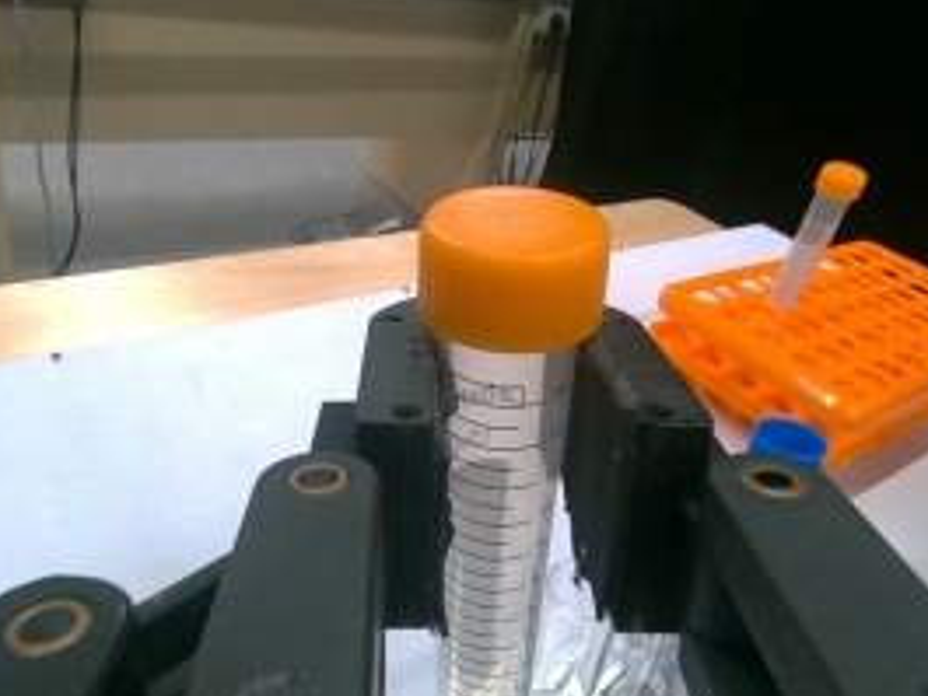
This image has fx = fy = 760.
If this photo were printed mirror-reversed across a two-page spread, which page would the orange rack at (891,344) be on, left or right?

Left

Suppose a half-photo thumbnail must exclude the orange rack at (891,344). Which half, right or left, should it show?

Left

